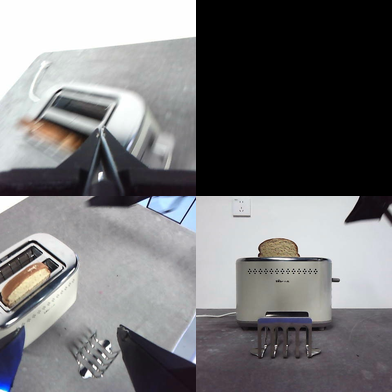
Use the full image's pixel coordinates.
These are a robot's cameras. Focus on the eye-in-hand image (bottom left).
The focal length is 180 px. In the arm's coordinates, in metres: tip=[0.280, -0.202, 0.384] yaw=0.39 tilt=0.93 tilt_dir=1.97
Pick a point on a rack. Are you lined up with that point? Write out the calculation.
Rack: at (95, 359)
Going straight down, the gripper lands at: (74, 390)
Error right in the image ≈ 0.055 m
Error up in the image ≈ 0.069 m
Image right, in the arm's axes = (cos(yaw), sin(yaw)) = (cos(0.39), sin(0.39)) = (0.925, 0.380)
Image up, in the arm's axes = (-sin(yaw), cos(yaw)) = (-0.380, 0.925)
Move = error right · image right + error up · image up = 0.055 · (0.925, 0.380) + 0.069 · (-0.380, 0.925) = (0.025, 0.085) m
Goal = tip + move = (0.280, -0.202) + (0.025, 0.085) = (0.305, -0.117) m
Distance to move = √(0.025² + 0.085²) = 0.089 m
Lined up (within 0.02 m)? 0.089 ≥ 0.02, so no
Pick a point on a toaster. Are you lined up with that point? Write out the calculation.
Toaster: at (61, 257)
Going straight down, the gripper lands at: (74, 390)
Error right in the image ≈ -0.026 m
Error up in the image ≈ 0.249 m
Image right, in the arm's axes = (cos(yaw), sin(yaw)) = (cos(0.39), sin(0.39)) = (0.925, 0.380)
Image up, in the arm's axes = (-sin(yaw), cos(yaw)) = (-0.380, 0.925)
Move = error right · image right + error up · image up = -0.026 · (0.925, 0.380) + 0.249 · (-0.380, 0.925) = (-0.119, 0.220) m
Goal = tip + move = (0.280, -0.202) + (-0.119, 0.220) = (0.161, 0.018) m
Distance to move = √((-0.119)² + 0.220²) = 0.250 m
Lined up (within 0.02 m)? 0.250 ≥ 0.02, so no
